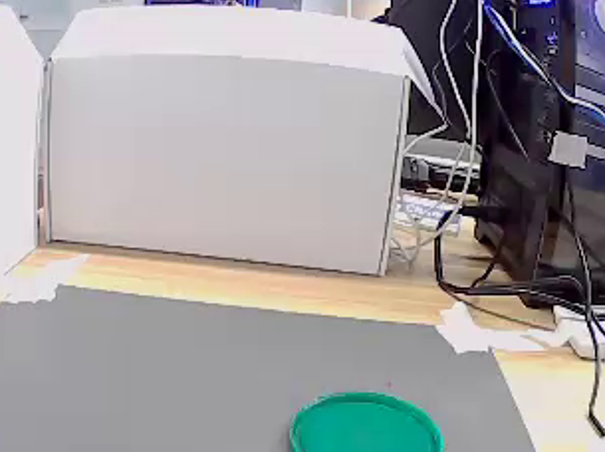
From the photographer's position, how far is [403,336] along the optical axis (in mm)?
419

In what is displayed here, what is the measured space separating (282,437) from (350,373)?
0.273 feet

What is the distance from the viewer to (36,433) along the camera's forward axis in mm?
260

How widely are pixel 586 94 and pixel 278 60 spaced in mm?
290

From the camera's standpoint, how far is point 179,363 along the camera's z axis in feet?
1.157

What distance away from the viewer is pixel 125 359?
1.143 feet

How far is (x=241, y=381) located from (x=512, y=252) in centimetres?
34.0

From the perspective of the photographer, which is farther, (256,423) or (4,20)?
(4,20)

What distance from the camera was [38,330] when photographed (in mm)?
366

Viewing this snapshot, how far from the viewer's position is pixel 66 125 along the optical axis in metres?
0.493

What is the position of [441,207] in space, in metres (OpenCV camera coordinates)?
(0.195, -0.029, 0.772)

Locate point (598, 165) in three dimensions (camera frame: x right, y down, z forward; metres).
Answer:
(0.287, -0.065, 0.451)

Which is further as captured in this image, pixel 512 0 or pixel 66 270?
pixel 512 0

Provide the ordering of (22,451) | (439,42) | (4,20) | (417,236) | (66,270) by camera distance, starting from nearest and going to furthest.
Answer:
(22,451) < (4,20) < (66,270) < (439,42) < (417,236)

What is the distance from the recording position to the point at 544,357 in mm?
399

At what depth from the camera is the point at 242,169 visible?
0.504 metres

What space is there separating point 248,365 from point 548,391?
0.217 metres

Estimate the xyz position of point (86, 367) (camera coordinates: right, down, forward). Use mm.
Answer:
(-138, 90, 331)

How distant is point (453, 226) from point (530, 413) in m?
0.392

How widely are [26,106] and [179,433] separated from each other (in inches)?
13.54

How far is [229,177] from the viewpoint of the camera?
507 millimetres

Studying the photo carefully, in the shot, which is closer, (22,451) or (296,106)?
(22,451)

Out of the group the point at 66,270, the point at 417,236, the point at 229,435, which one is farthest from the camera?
the point at 417,236
